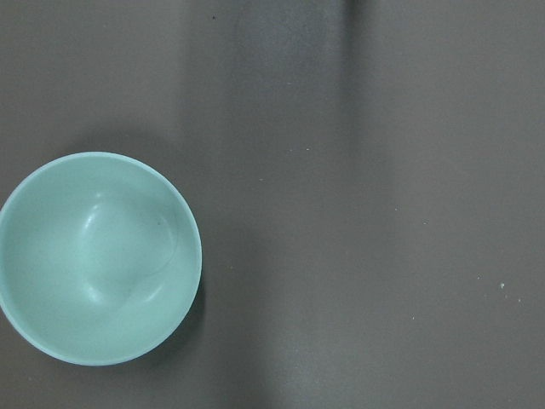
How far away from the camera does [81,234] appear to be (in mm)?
294

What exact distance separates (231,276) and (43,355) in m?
0.157

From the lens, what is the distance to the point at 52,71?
305 millimetres

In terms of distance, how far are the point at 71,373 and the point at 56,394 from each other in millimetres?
20

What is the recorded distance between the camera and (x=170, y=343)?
0.997 feet

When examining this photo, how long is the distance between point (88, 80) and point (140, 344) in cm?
20.2

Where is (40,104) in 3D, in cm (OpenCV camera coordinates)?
(-18.1, -7.7, 30.5)

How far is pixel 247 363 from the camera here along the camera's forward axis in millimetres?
304

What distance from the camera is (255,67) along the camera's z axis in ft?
1.002

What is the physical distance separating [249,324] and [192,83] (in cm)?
19.2

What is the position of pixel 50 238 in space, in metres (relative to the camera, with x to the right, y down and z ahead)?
(-0.160, 0.025, 0.282)

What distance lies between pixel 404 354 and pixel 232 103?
0.236m

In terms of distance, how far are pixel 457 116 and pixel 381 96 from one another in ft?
0.201

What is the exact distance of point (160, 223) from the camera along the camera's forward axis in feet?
0.980

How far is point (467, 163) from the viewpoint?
30.5 cm

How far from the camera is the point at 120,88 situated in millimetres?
305

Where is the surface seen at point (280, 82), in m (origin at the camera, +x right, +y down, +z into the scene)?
(0.005, -0.094, 0.306)

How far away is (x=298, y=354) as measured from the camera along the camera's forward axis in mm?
304
